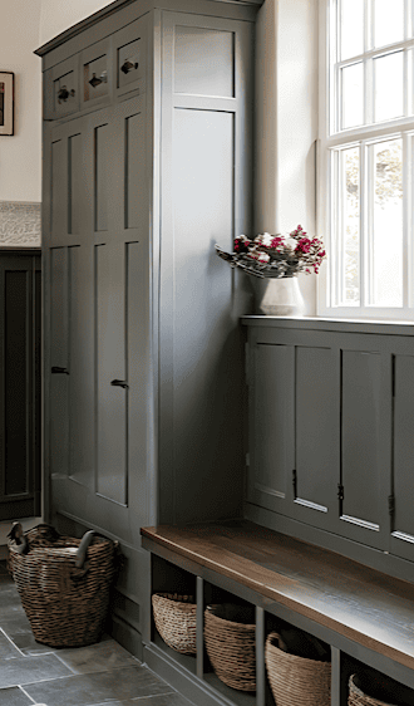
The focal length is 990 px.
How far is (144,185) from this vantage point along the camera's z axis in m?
3.85

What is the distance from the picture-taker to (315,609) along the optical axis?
282 cm

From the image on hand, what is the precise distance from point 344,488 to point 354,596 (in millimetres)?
516

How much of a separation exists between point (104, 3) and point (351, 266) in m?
1.67

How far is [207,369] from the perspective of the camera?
3.96 m

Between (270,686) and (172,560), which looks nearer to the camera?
(270,686)

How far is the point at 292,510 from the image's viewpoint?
12.1 ft

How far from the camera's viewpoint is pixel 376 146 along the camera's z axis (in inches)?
140

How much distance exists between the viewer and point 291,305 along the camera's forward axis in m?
3.80

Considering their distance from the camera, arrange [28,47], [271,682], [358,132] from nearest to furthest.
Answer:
[271,682]
[358,132]
[28,47]

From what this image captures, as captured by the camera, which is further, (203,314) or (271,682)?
(203,314)

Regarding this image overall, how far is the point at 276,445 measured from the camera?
380 centimetres

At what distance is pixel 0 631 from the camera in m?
4.27

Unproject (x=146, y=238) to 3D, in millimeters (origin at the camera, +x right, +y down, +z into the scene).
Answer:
(-238, -449, 3838)

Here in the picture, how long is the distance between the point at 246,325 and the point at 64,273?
1.14m

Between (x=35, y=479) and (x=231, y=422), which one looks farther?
(x=35, y=479)

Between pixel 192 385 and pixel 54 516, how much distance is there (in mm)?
1413

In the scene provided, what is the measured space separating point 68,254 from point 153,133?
1.06 meters

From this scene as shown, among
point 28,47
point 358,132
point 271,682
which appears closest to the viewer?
point 271,682

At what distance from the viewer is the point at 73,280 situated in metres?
4.61

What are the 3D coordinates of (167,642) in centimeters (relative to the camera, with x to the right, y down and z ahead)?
(-15, 107, 374)

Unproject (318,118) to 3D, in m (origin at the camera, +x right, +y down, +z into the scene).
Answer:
(0.44, -0.93, 3.88)

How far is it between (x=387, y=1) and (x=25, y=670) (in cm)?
281
